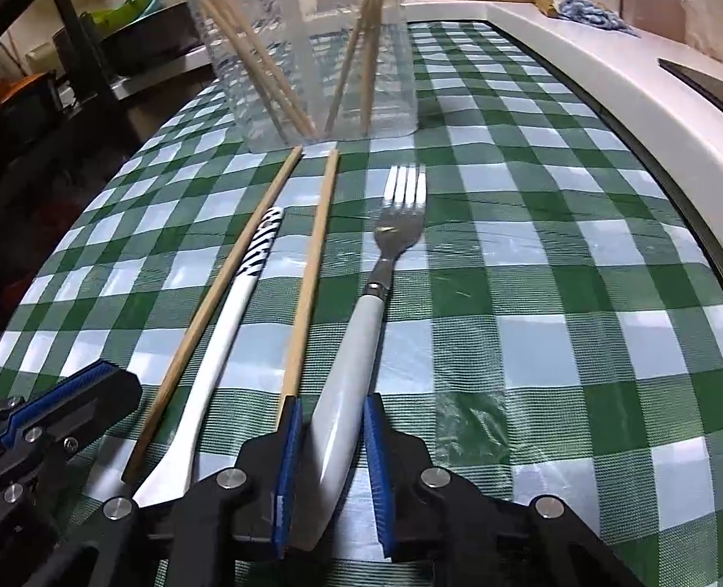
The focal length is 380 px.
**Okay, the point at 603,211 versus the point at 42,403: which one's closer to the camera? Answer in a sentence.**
In the comparison between the point at 603,211 and the point at 42,403, the closer to the camera is the point at 42,403.

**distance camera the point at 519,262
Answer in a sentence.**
The distance from the camera to the point at 519,262 is 0.163 metres.

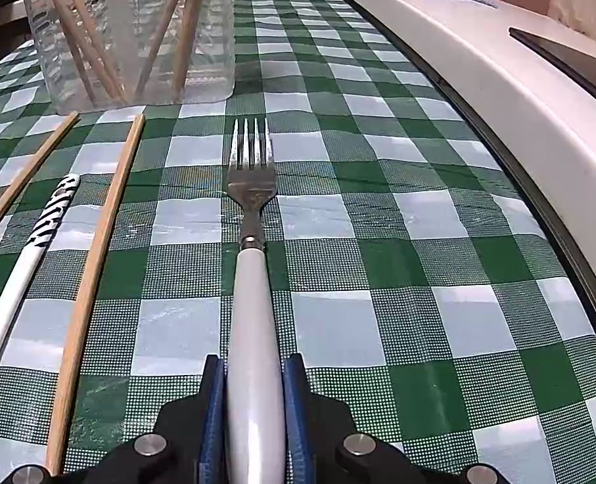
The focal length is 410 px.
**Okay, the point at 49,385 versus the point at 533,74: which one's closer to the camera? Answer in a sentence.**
In the comparison between the point at 49,385 and the point at 533,74, the closer to the camera is the point at 49,385.

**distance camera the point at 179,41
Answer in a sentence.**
The distance from the camera to the point at 179,41 is 0.236 metres.

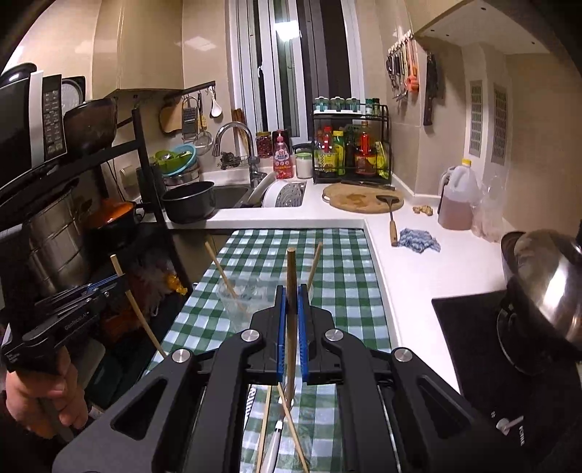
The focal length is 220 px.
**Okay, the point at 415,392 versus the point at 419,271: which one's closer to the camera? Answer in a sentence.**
In the comparison between the point at 415,392 and the point at 419,271, the closer to the camera is the point at 415,392.

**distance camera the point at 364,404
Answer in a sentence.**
The distance from the camera to the point at 364,404 is 0.047 metres.

